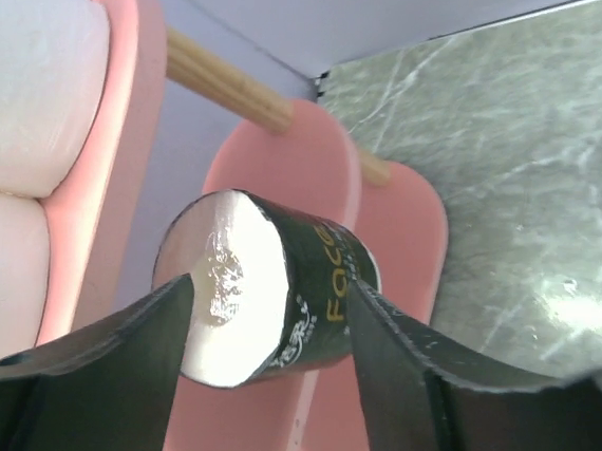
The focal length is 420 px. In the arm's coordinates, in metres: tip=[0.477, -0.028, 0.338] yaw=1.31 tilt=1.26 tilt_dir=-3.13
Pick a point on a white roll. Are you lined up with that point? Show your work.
White roll: at (27, 38)
Going straight down, the gripper lands at: (289, 289)
Error right in the image ≈ -0.075 m
Error up in the image ≈ 0.100 m
Image right, in the arm's axes = (cos(yaw), sin(yaw)) = (cos(1.31), sin(1.31)) = (0.258, 0.966)
Image up, in the arm's axes = (-sin(yaw), cos(yaw)) = (-0.966, 0.258)
Move = error right × image right + error up × image up = -0.075 × (0.258, 0.966) + 0.100 × (-0.966, 0.258) = (-0.116, -0.047) m
Target = tip + move = (0.477, -0.028) + (-0.116, -0.047) = (0.361, -0.075) m
Distance to move = √((-0.116)² + (-0.047)²) = 0.125 m
Lined up (within 0.02 m)? 0.125 ≥ 0.02, so no
